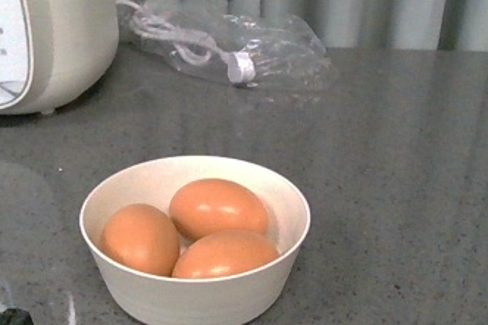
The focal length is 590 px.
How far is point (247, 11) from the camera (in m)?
0.704
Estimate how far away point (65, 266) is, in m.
0.340
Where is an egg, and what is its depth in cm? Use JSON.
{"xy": [138, 237], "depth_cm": 29.3}
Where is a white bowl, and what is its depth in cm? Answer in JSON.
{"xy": [209, 305], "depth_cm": 26.9}
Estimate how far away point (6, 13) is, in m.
0.441
